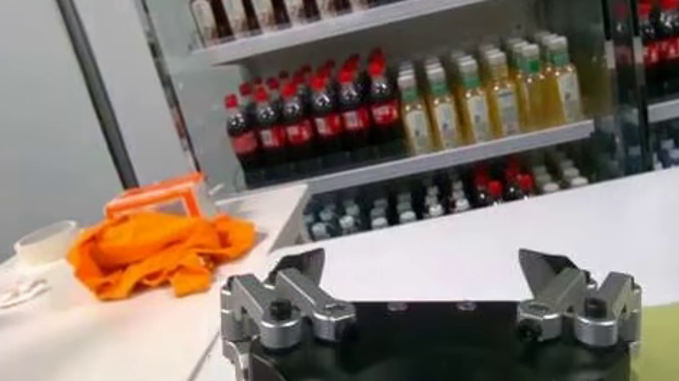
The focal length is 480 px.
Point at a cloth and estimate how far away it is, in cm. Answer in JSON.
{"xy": [140, 250], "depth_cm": 66.2}
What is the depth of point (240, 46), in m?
1.104
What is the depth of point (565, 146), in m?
1.298
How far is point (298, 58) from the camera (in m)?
1.420
